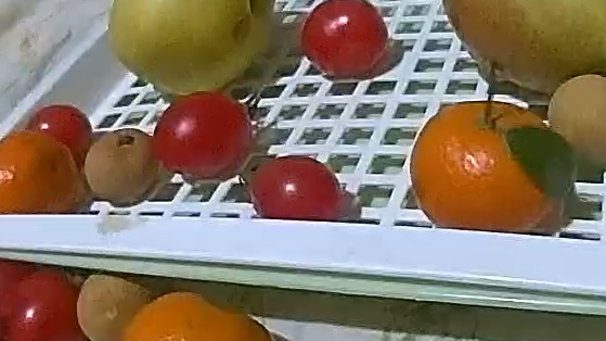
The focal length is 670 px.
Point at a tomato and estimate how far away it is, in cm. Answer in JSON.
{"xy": [345, 35], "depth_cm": 24.0}
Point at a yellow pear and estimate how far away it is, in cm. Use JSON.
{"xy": [194, 5], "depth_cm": 23.0}
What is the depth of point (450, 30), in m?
0.27
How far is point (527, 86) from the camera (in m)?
0.21
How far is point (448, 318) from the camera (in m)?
0.17
